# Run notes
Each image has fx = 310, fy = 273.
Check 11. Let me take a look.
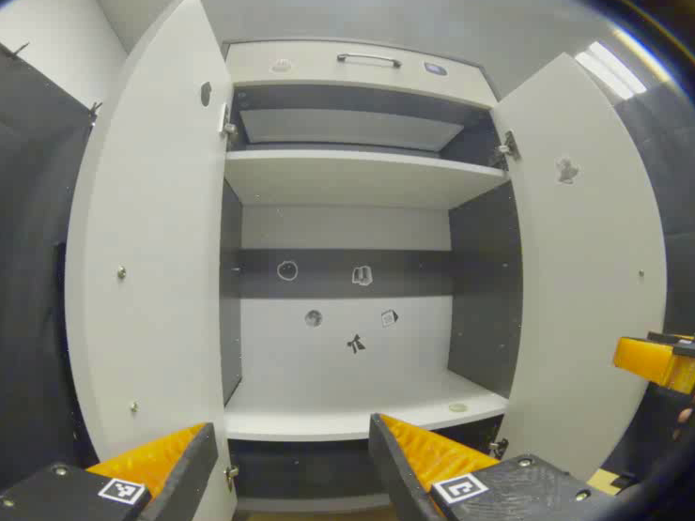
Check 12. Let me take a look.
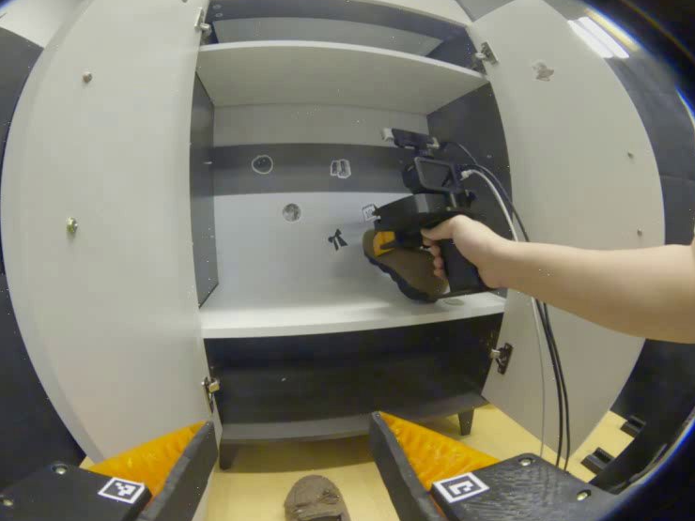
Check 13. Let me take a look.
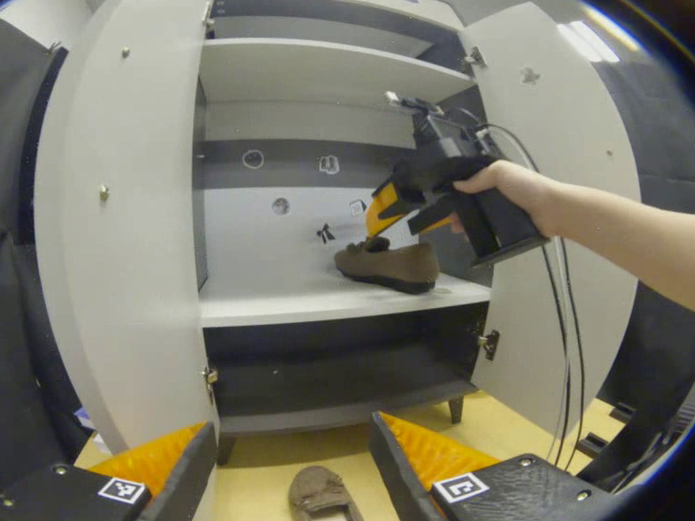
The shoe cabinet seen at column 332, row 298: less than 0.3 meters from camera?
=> No
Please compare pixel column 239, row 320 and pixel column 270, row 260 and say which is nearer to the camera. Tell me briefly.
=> Pixel column 239, row 320, it seems.
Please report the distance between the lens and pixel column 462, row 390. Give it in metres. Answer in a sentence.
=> It's about 0.449 meters away.
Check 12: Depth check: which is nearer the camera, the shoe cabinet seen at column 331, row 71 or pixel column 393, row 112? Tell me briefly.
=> Going with the shoe cabinet seen at column 331, row 71.
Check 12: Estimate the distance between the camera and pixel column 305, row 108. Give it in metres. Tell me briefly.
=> Approximately 0.528 meters.
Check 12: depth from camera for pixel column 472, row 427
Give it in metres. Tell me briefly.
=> Approximately 0.481 meters.
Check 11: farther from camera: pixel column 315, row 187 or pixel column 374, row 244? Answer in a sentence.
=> Pixel column 374, row 244 is the farther one.
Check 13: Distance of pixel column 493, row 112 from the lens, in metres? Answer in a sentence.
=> The camera is 0.408 meters from pixel column 493, row 112.
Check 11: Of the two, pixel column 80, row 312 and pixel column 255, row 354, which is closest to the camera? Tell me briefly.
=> Pixel column 80, row 312, it seems.
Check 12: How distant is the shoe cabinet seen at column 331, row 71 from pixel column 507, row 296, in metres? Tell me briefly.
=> Just about 0.494 meters.
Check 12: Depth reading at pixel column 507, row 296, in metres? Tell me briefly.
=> 0.422 meters from the camera.
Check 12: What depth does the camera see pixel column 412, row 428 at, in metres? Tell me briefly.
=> Close to 0.117 meters.
